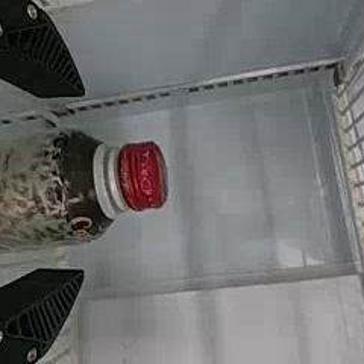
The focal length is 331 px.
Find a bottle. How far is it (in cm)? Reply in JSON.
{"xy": [11, 196], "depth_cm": 15.8}
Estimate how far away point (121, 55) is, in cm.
24.9
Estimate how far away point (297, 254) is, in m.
0.31
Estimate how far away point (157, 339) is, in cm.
30.5
